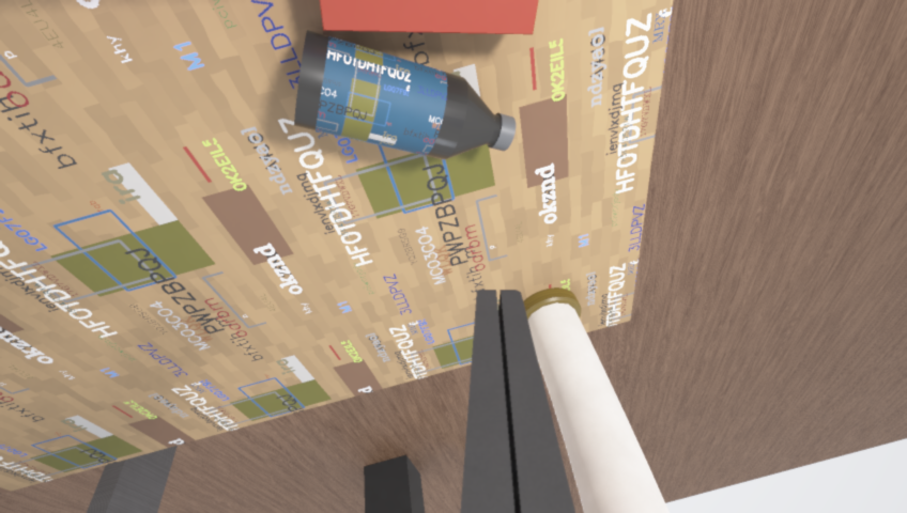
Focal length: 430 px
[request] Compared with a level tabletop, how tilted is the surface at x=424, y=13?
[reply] Around 0°
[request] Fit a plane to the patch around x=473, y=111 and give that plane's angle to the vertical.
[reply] Around 40°
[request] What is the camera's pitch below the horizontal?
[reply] Around 46°
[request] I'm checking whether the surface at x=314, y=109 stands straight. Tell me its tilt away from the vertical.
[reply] Around 80°
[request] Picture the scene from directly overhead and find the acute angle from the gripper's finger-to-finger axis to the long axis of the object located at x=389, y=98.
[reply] Around 20°
